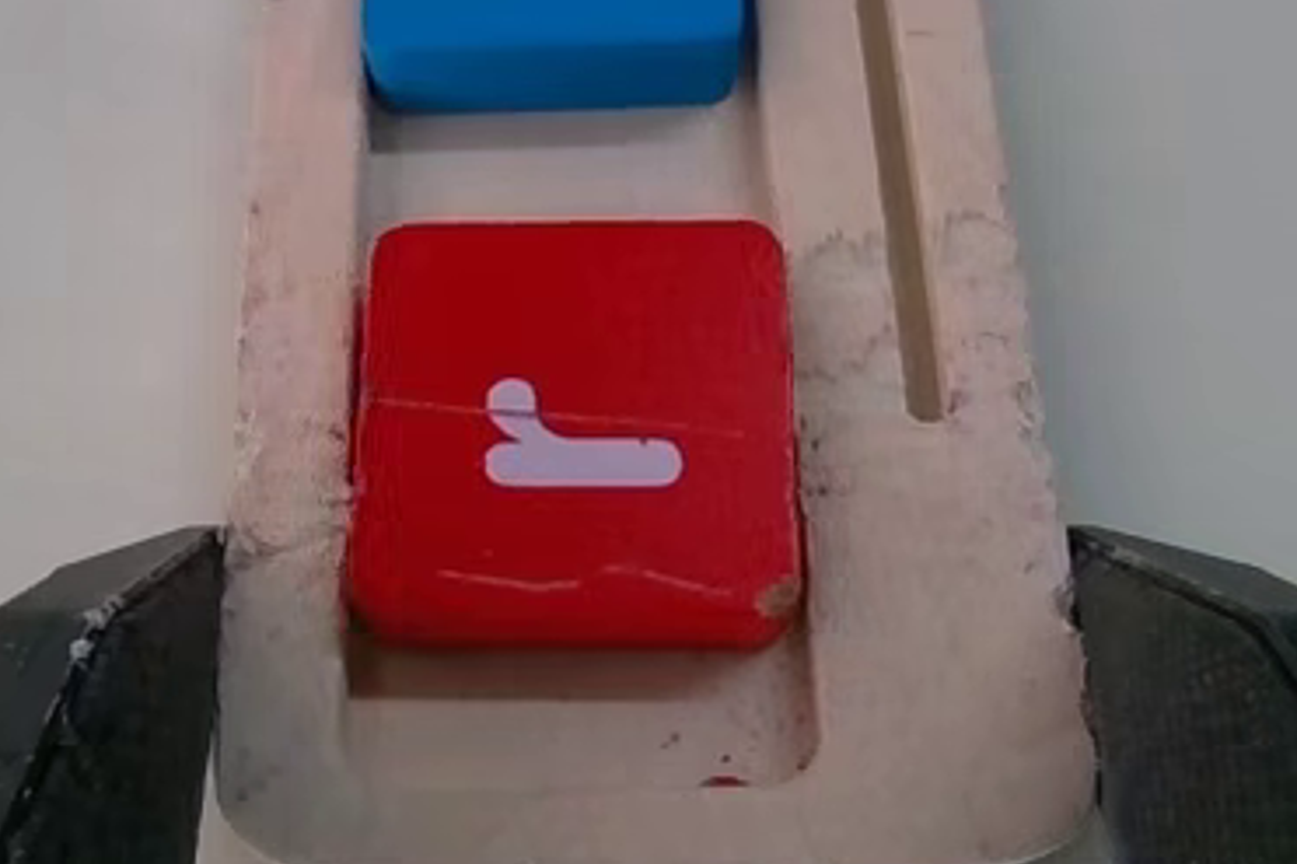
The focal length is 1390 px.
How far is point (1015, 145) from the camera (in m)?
0.118
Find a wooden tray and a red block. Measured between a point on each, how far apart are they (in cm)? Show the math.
Wooden tray: pixel (907, 743), depth ≈ 9.7 cm
Red block: pixel (571, 456), depth ≈ 10.0 cm
Difference across the image ≈ 3.1 cm
Depth difference = 10.0 - 9.7 = 0.3 cm
Straight-line distance = sqrt(difference across the image^2 + depth difference^2) = sqrt(3.1^2 + 0.3^2) = 3.1 cm
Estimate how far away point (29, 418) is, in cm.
11.3
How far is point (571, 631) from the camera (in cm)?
9.7
